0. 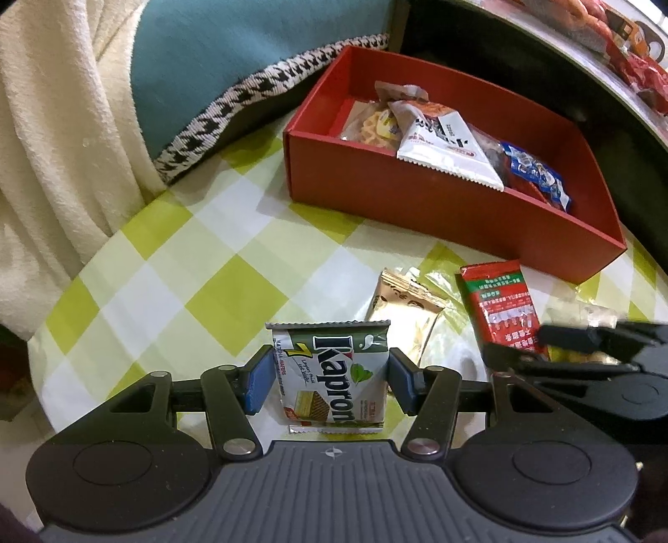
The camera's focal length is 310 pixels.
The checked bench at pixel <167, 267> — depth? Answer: about 8.7 inches
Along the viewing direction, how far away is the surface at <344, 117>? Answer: about 11.9 inches
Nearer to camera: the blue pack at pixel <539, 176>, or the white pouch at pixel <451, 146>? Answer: the white pouch
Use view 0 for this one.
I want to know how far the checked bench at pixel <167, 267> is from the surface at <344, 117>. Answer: about 9.1 inches
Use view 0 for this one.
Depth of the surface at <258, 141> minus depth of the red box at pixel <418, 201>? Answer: about 2.5 inches
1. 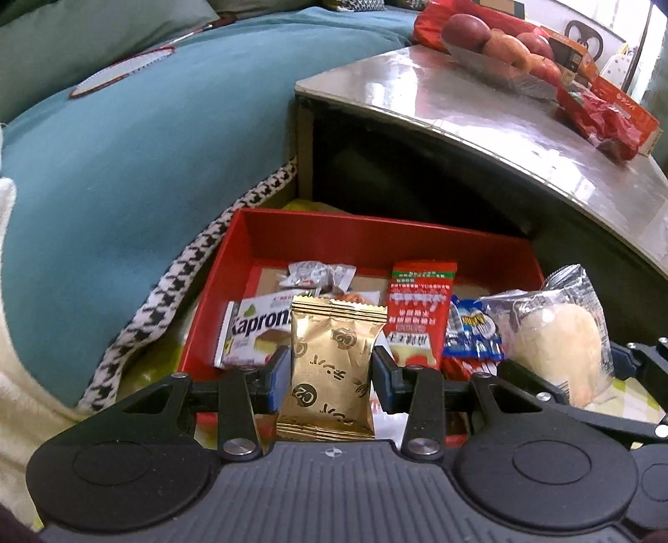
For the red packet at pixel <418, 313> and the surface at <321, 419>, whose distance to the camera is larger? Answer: the red packet at pixel <418, 313>
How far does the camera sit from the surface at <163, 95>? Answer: about 9.4 inches
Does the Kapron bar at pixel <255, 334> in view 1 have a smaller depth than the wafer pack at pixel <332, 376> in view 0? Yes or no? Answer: no
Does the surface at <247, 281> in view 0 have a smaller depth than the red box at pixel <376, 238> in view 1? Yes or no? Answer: yes
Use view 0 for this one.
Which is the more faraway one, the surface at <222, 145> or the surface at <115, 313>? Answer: the surface at <222, 145>
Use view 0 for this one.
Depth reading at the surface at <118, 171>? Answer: about 7.6 inches
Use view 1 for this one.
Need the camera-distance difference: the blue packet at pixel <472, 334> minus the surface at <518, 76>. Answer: about -3.4 inches
